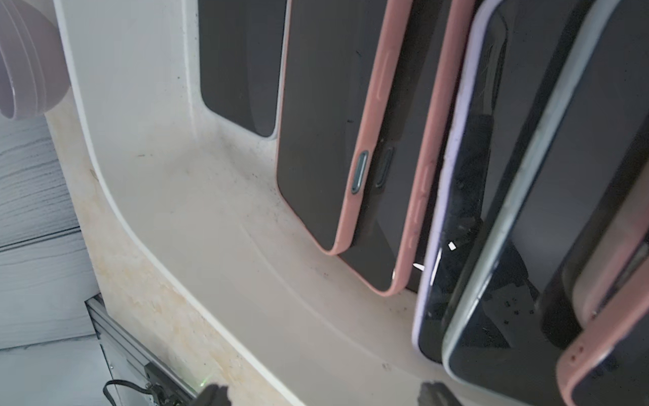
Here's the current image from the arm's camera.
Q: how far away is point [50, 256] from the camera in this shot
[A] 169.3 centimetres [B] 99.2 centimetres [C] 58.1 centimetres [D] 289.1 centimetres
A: [C] 58.1 centimetres
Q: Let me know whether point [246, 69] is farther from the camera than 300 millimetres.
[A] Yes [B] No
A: [B] No
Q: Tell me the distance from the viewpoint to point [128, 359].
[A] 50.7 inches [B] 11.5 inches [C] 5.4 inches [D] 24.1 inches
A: [D] 24.1 inches
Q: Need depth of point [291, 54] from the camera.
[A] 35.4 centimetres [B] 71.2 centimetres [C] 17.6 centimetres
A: [C] 17.6 centimetres
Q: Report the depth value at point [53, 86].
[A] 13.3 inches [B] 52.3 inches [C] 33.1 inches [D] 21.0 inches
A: [A] 13.3 inches
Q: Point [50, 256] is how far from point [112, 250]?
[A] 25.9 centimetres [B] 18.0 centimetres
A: [B] 18.0 centimetres
